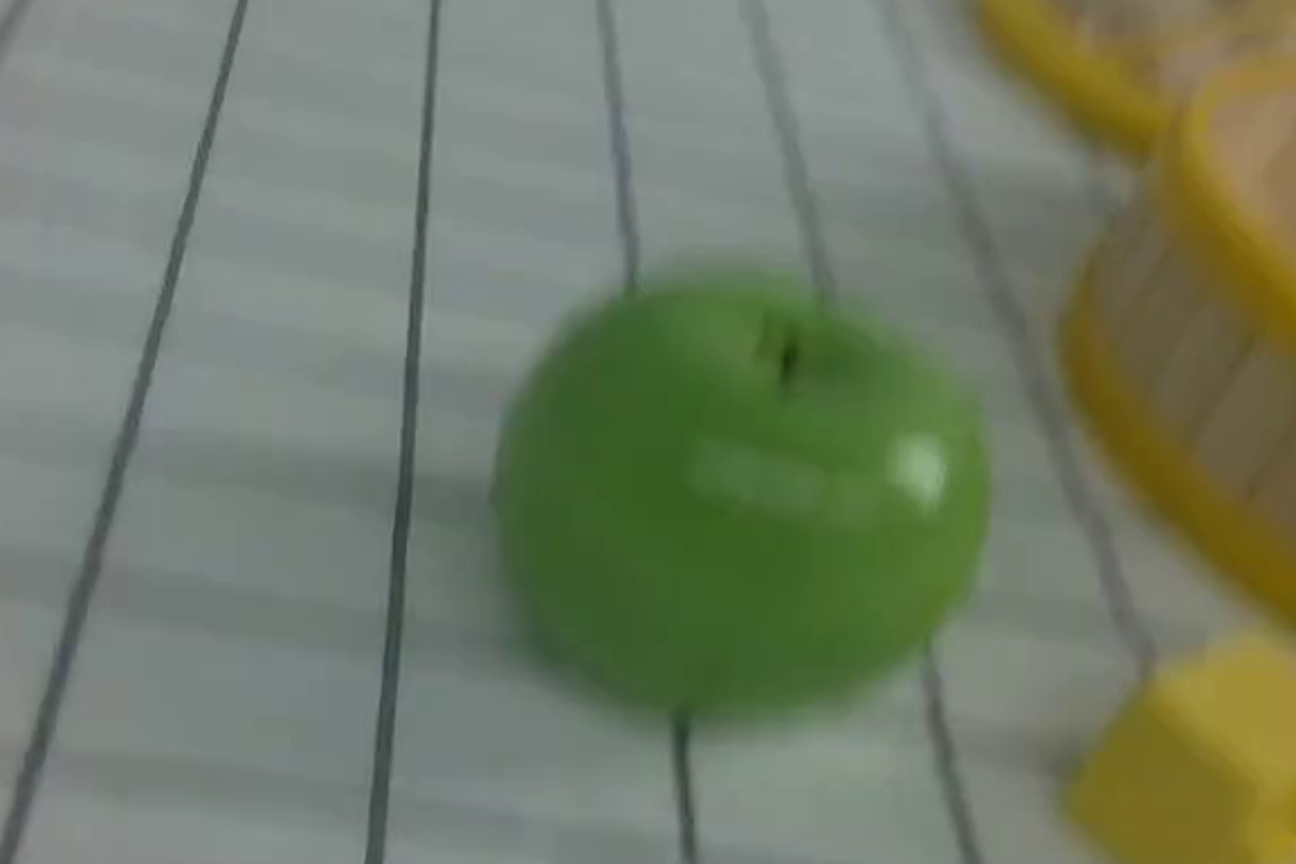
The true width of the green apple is 8 cm.
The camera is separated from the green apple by 29 cm.
